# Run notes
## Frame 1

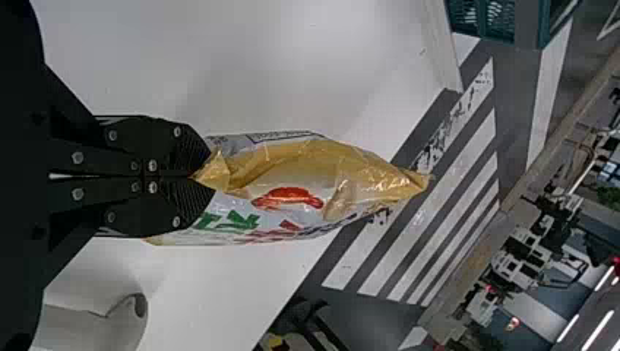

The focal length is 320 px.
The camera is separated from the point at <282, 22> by 0.35 metres.
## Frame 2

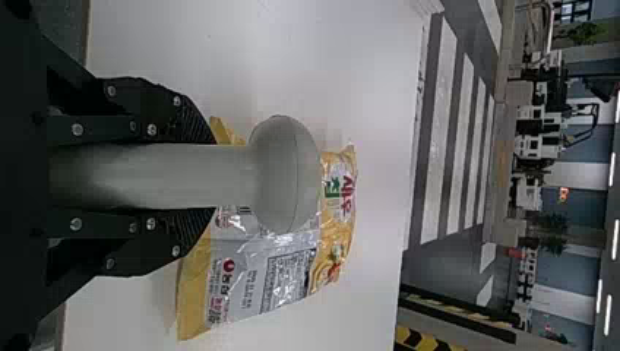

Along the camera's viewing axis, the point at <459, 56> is 3.69 metres out.
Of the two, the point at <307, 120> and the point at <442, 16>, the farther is the point at <442, 16>.
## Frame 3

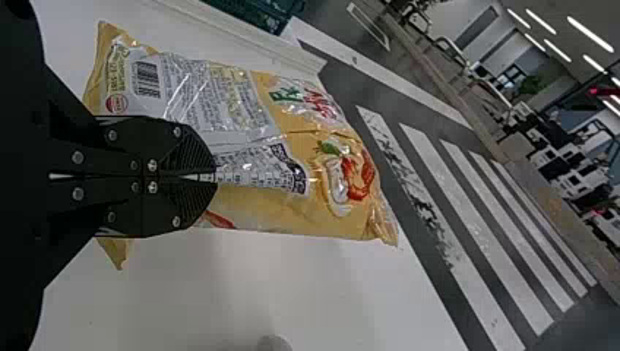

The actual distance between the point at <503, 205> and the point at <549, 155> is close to 4.73 metres.
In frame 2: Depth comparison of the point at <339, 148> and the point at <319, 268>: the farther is the point at <339, 148>.
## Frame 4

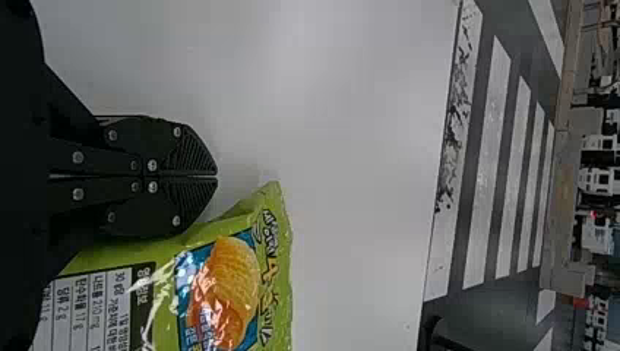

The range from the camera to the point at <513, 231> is 3.77 metres.
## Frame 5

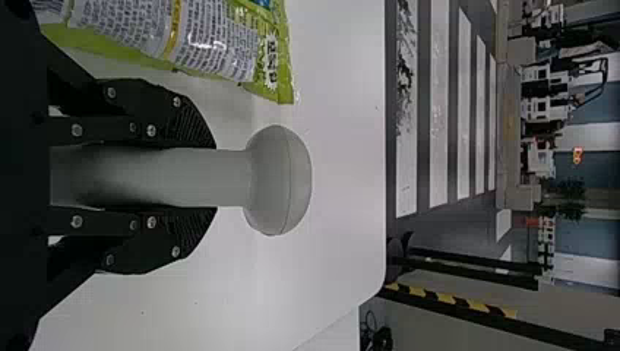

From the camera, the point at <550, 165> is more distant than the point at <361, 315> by 5.78 metres.
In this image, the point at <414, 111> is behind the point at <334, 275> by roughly 2.20 metres.
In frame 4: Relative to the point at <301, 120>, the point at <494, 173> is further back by 2.82 metres.
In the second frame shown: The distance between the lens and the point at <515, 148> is 8.01 metres.
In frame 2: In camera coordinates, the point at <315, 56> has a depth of 0.40 metres.
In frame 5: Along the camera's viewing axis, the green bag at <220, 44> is 0.23 metres out.
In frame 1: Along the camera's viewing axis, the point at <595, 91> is 5.67 metres out.
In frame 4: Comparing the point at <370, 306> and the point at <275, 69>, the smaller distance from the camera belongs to the point at <275, 69>.
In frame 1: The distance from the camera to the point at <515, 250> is 7.94 metres.
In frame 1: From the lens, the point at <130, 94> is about 0.29 metres away.
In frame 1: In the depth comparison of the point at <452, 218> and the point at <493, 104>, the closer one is the point at <493, 104>.
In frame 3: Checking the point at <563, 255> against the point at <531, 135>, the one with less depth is the point at <563, 255>.
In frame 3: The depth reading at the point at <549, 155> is 7.55 metres.
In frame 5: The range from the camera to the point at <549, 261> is 11.71 metres.
